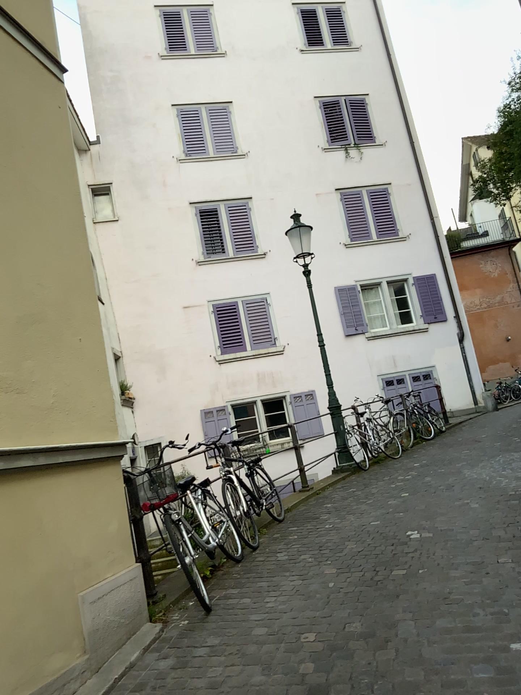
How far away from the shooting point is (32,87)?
3.98 metres

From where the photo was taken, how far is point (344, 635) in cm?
319

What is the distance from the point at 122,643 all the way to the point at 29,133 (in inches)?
129

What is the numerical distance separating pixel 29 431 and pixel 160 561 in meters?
2.01

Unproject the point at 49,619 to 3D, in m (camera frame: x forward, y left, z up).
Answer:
(2.96, 1.09, -1.40)

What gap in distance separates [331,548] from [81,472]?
233 centimetres

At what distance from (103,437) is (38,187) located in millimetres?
1704

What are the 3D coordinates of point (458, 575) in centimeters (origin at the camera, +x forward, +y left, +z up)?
(375, -128, -149)

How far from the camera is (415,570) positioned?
157 inches

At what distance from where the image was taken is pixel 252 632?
343 centimetres

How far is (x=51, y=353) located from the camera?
350 cm

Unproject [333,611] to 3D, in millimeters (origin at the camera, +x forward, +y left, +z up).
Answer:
(3527, -440, -1613)

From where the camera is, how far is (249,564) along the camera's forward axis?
4809mm

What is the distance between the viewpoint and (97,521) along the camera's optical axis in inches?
141

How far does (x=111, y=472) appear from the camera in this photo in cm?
390

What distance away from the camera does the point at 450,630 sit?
3.04m
